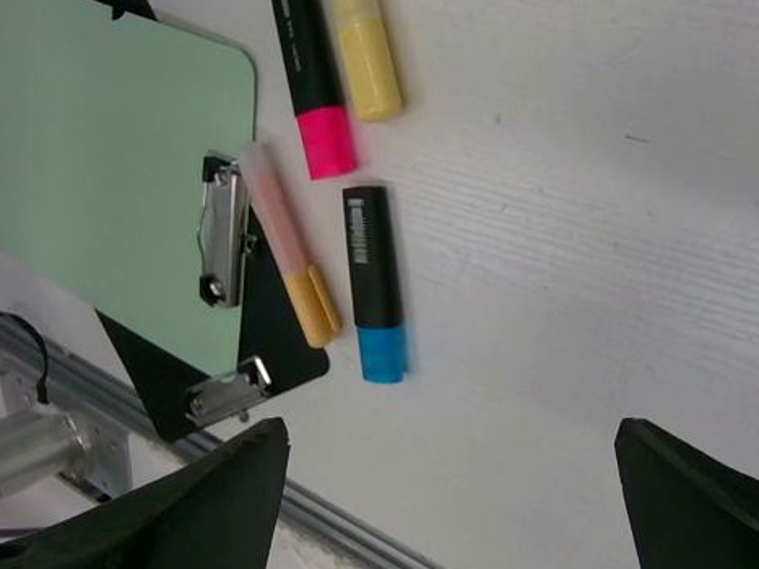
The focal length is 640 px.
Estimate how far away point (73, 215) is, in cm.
45.9
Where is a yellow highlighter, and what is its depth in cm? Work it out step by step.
Location: (358, 15)
Edges: (338, 34), (382, 24)
Apparent span = √((382 - 338)² + (34 - 24)²) = 45 px
Physical span ≈ 2.1 cm
Distance = focal length · physical span / apparent span = 640 · 2.1 / 45 = 29.9 cm
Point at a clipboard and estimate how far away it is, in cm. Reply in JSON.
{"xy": [257, 356], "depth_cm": 41.7}
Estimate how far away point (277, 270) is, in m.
0.38
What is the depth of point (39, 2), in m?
0.40
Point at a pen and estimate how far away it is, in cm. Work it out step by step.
Location: (304, 282)
Edges: (247, 145), (328, 344)
Apparent span = √((328 - 247)² + (344 - 145)²) = 215 px
Physical span ≈ 11.6 cm
Distance = focal length · physical span / apparent span = 640 · 11.6 / 215 = 34.5 cm
